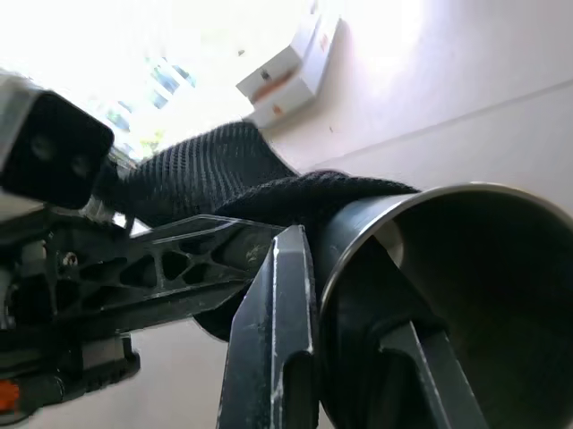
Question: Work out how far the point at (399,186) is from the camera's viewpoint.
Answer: Depth: 3.7in.

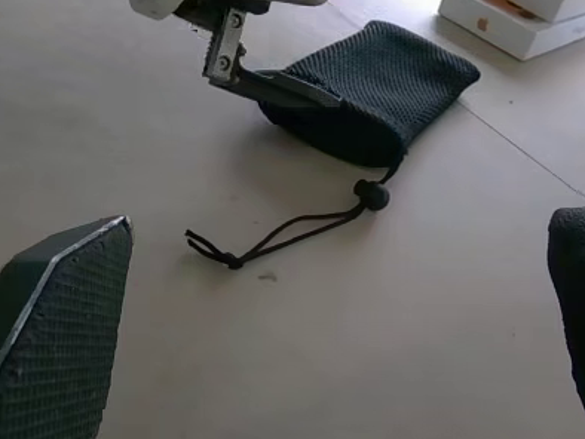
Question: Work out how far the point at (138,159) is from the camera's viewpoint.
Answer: Depth: 12.3in.

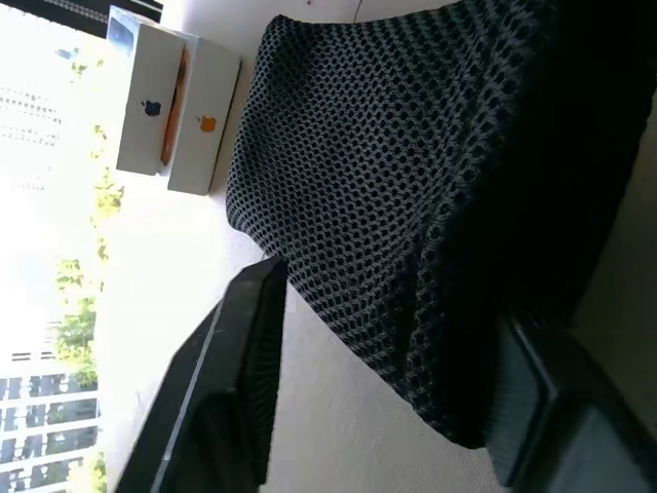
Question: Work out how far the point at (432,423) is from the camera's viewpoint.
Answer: Depth: 3.1in.

